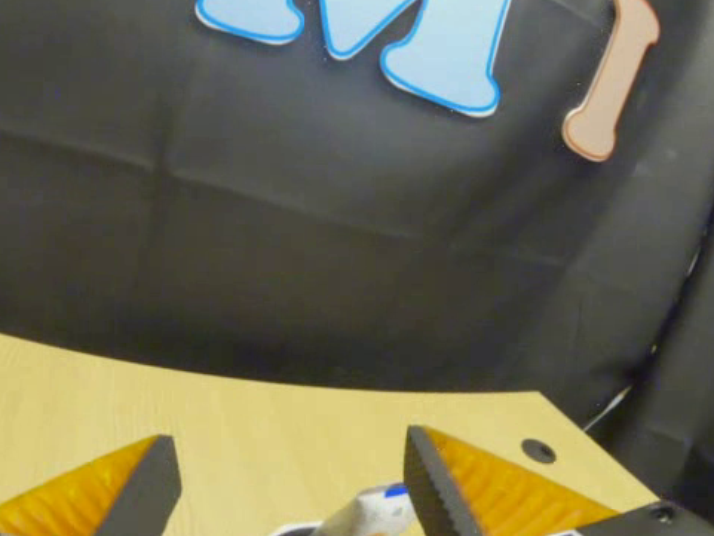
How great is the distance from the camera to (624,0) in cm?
56.5

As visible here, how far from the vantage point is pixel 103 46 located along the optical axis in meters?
0.408

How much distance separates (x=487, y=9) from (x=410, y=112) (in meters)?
0.204

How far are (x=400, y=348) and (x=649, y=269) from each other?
0.453m

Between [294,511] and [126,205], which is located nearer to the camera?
[294,511]

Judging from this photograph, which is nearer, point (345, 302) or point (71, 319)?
point (71, 319)

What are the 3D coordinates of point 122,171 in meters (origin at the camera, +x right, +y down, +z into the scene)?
(-0.266, -0.122, 0.483)

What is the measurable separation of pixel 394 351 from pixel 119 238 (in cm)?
45.4

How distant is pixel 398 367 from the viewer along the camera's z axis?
0.752 m

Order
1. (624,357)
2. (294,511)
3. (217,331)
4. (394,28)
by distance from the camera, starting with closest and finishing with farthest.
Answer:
1. (294,511)
2. (394,28)
3. (217,331)
4. (624,357)

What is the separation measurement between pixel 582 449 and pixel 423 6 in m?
0.677

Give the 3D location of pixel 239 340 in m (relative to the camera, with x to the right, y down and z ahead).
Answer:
(-0.162, 0.119, 0.648)

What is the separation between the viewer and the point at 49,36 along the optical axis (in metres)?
0.377

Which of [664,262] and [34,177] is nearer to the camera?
[34,177]

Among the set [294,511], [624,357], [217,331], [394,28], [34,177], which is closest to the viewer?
[294,511]

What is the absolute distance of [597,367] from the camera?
76.2 cm

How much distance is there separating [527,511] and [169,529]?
28.9 cm

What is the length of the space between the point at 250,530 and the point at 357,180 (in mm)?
472

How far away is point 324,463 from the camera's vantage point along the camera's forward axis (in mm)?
413

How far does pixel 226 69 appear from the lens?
47.6cm

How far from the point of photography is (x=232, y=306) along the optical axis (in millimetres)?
619

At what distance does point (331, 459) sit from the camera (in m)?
0.422

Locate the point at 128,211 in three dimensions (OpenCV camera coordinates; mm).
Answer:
(-267, -72, 507)
